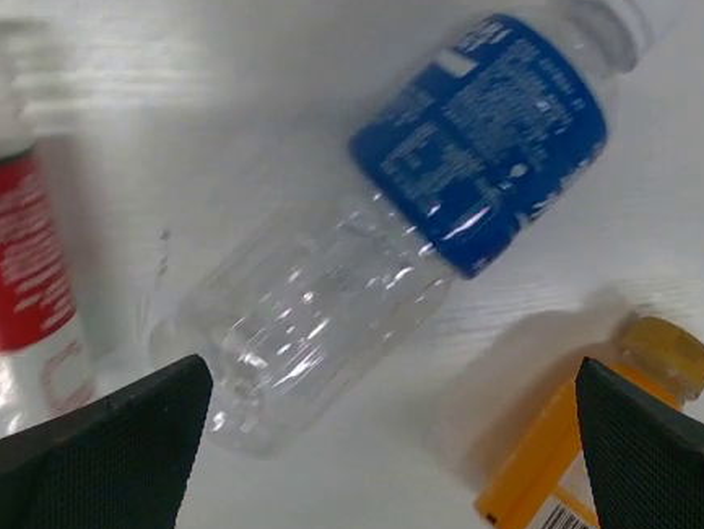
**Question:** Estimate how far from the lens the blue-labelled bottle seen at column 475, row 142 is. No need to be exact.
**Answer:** Approximately 186mm.

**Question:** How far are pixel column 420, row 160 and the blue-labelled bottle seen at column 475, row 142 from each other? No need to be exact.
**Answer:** Approximately 17mm.

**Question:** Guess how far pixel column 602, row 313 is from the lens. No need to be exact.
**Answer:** Approximately 282mm.

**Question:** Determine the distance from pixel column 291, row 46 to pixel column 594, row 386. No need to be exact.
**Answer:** Approximately 159mm.

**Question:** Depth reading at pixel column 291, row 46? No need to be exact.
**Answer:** Approximately 227mm.

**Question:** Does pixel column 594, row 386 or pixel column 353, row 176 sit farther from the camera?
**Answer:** Pixel column 353, row 176.

